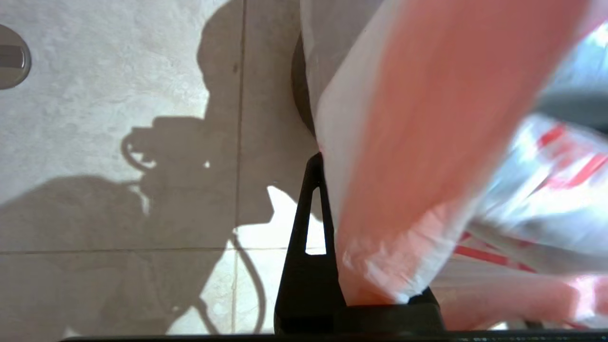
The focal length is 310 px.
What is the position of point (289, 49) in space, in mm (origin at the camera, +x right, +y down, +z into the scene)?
(-17, -139, 347)

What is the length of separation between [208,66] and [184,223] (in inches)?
6.76

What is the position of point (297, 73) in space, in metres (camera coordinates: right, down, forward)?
(-0.008, -0.113, 0.352)

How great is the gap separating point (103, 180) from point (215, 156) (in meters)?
0.116

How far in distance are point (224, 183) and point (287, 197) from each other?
0.236 feet

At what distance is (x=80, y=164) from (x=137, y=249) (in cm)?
10.4

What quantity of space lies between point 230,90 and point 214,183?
0.335ft

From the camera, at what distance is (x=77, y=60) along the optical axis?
299 millimetres

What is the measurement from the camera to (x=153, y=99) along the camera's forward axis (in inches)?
12.53

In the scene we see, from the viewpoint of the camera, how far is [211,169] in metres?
0.343

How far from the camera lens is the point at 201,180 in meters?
0.342

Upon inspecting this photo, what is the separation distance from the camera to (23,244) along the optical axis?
31.2cm

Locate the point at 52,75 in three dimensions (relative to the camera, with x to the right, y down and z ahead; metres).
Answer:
(-0.242, -0.094, 0.296)

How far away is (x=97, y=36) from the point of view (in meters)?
0.299

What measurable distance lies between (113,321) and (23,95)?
0.810 ft

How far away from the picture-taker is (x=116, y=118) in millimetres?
313

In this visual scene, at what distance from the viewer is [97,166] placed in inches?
12.43

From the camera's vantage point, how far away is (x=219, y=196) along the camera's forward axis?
0.348 m
